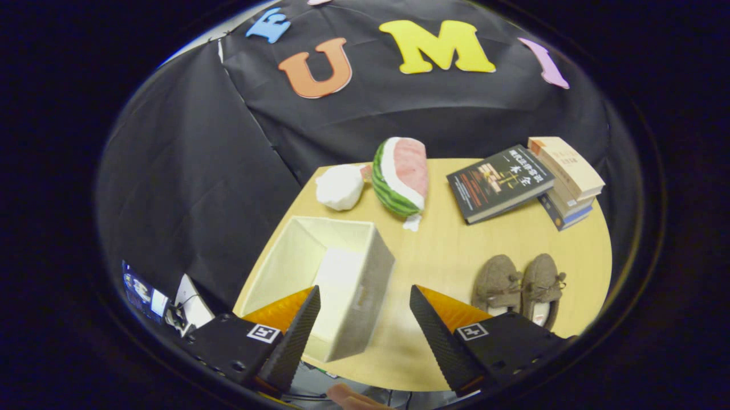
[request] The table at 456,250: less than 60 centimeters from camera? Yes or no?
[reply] Yes.
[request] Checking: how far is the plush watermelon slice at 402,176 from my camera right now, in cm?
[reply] 42.8 centimeters, roughly.
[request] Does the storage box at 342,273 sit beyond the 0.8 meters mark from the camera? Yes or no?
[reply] No.
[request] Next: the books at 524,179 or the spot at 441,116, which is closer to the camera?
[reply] The books at 524,179 sits closer.
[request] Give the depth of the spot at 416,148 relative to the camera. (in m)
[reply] It's about 0.509 meters away.
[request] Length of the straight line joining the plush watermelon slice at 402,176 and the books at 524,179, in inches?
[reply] 12.4 inches
